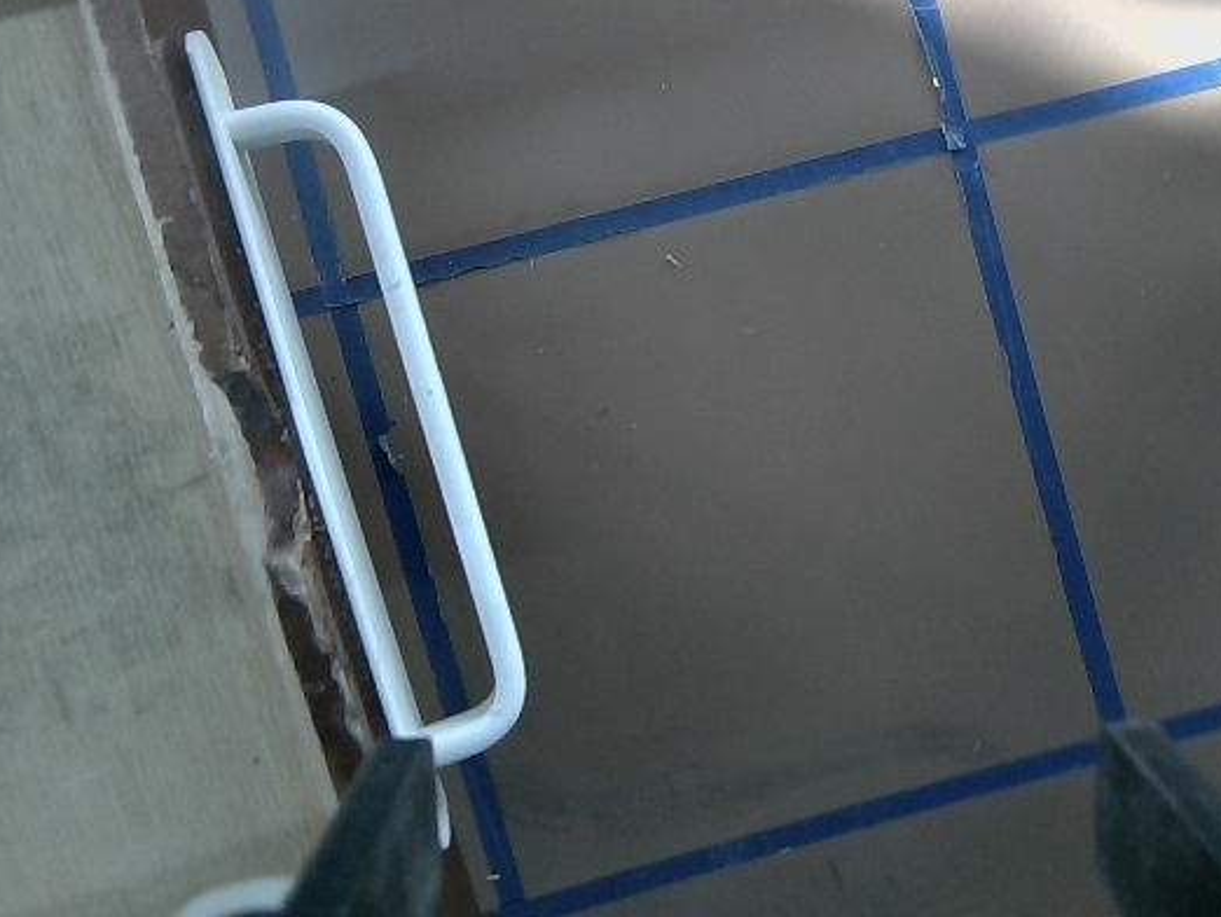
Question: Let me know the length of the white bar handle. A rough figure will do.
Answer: 0.16 metres

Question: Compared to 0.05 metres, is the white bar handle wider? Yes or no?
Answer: no

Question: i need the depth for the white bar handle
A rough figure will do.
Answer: 0.25 metres

